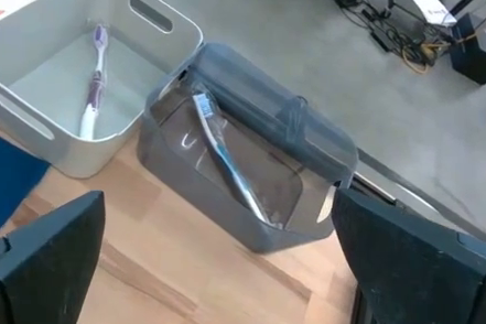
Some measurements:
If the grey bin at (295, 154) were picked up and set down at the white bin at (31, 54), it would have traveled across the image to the left.
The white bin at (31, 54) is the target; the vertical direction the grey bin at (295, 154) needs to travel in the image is up.
